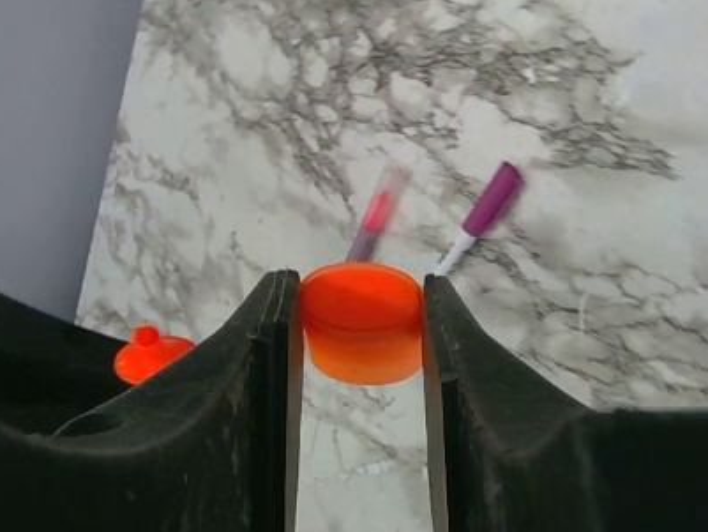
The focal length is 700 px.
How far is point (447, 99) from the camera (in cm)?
38.5
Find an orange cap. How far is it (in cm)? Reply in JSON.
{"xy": [362, 308], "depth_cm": 14.0}
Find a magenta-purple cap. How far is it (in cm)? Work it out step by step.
Location: (504, 186)
Edge pixels: (472, 236), (516, 168)
Apparent size = sqrt((516 - 472)^2 + (236 - 168)^2) = 81 px
Physical size ≈ 4.2 cm
Depth = focal length * physical size / apparent size = 700 * 4.2 / 81 = 36.3 cm
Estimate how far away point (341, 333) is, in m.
0.141
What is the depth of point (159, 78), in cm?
62.9
